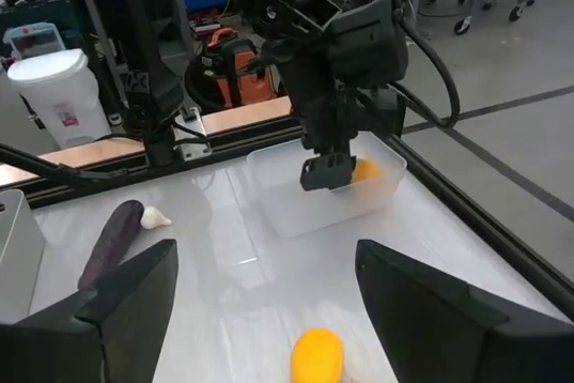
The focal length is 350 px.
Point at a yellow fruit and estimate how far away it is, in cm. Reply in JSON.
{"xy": [316, 361], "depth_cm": 29.2}
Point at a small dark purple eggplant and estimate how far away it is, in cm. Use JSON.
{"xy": [122, 227], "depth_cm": 46.1}
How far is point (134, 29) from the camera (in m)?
0.436
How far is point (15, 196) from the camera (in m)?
0.485
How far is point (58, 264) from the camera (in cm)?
47.5
